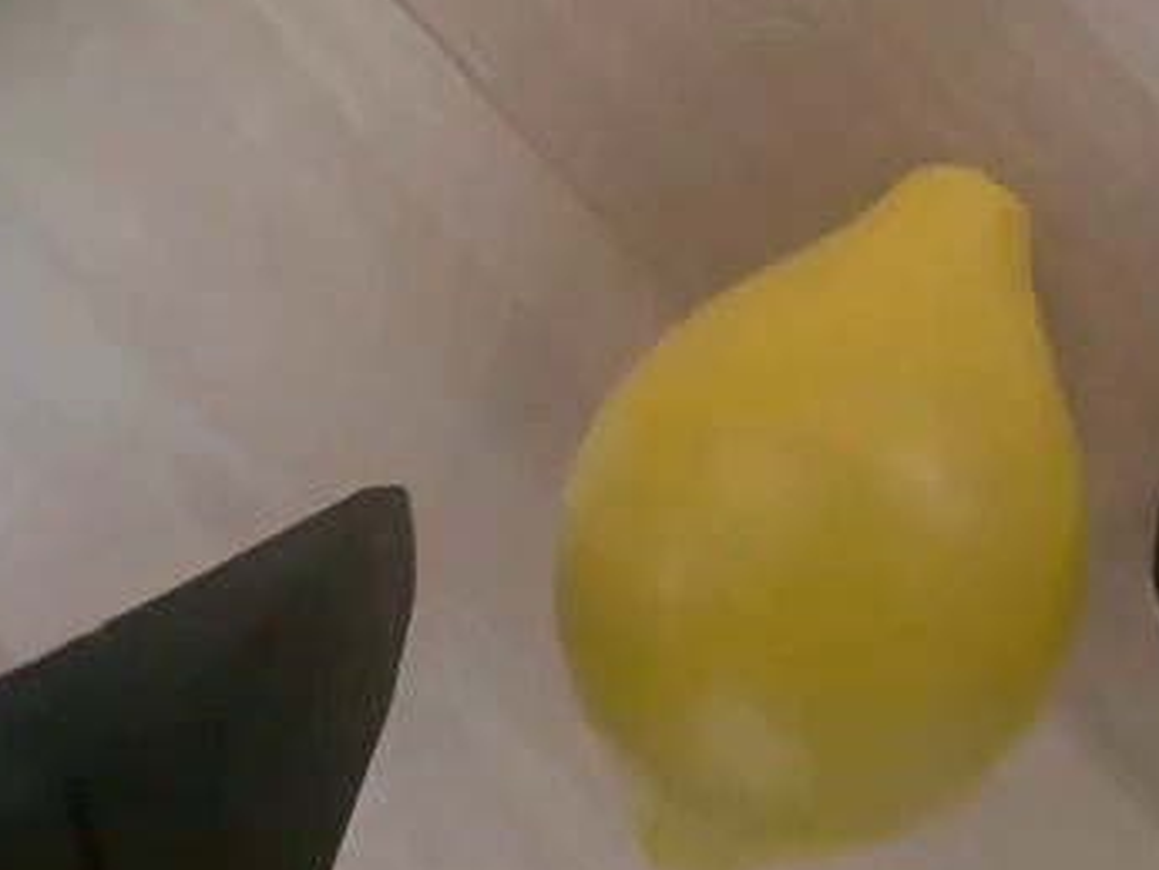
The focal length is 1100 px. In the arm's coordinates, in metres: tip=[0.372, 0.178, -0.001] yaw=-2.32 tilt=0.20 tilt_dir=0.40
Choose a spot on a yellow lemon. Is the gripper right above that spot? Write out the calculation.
Yellow lemon: at (821, 512)
Spot straight below the gripper: (821, 545)
Offset right in the image ≈ 0.002 m
Offset up in the image ≈ 0.015 m
Image right, in the arm's axes = (cos(yaw), sin(yaw)) = (cos(-2.32), sin(-2.32)) = (-0.681, -0.732)
Image up, in the arm's axes = (-sin(yaw), cos(yaw)) = (0.732, -0.681)
Move = offset right · image right + offset up · image up = 0.002 · (-0.681, -0.732) + 0.015 · (0.732, -0.681) = (0.010, -0.012) m
Target = tip + move = (0.372, 0.178) + (0.010, -0.012) = (0.382, 0.166) m
Distance to move = √(0.010² + (-0.012)²) = 0.016 m
Lined up (within 0.02 m)? 0.016 < 0.02, so yes
